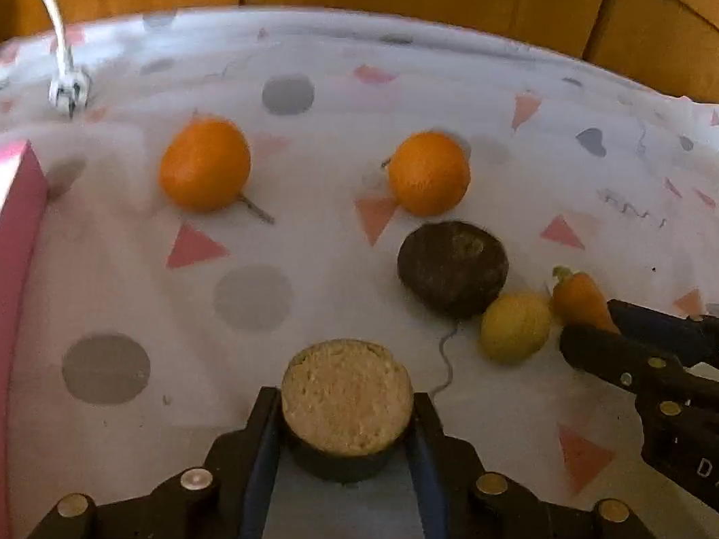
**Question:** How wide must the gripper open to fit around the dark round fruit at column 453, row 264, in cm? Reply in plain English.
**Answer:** Roughly 3.8cm.

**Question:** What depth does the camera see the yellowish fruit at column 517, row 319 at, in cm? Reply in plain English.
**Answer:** I'd estimate 13.3cm.

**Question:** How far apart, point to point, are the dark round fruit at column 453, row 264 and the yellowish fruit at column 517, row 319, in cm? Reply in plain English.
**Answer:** Estimated: 3.0cm.

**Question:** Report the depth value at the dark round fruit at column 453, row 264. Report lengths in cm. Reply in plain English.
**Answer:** Its depth is about 14.4cm.

